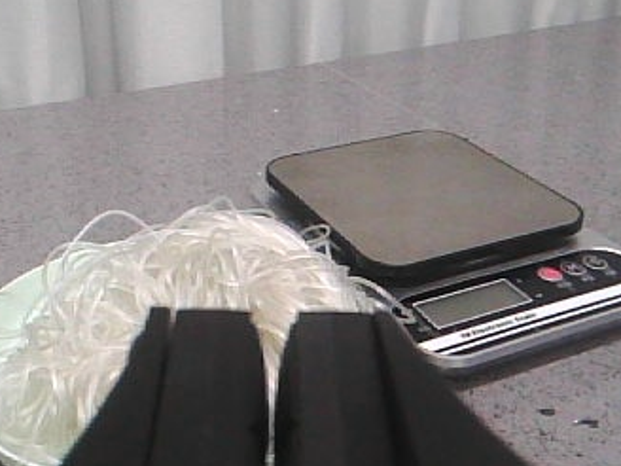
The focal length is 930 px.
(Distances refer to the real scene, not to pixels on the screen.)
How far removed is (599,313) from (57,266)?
265 mm

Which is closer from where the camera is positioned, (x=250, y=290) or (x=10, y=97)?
(x=250, y=290)

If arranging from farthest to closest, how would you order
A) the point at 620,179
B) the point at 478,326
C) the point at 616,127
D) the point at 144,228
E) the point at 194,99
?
the point at 194,99 > the point at 616,127 > the point at 620,179 > the point at 144,228 > the point at 478,326

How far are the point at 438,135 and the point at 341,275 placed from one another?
226mm

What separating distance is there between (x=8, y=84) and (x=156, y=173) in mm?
194

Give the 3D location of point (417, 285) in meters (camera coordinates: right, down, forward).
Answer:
(0.052, 0.025, 0.459)

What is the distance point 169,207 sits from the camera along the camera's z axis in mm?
583

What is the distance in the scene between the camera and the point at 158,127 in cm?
70.6

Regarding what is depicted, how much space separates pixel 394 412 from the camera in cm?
9.5

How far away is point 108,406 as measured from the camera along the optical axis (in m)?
0.094

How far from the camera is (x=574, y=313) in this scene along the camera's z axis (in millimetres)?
443

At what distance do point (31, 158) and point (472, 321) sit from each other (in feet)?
1.185

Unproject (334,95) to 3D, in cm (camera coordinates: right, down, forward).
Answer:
(2.0, -11.6, 77.6)

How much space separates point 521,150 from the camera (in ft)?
2.198

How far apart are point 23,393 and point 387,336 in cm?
28.9

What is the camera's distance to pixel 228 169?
0.635m

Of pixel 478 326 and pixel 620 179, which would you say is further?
pixel 620 179

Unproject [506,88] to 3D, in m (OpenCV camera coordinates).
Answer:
(0.167, -0.124, 0.793)

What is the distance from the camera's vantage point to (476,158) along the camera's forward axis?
565 millimetres

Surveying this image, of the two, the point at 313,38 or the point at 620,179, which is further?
the point at 313,38

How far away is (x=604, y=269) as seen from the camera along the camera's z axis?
0.476 metres

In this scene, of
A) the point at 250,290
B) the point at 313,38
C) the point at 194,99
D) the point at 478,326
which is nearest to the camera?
the point at 250,290

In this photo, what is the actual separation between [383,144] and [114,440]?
0.503 m
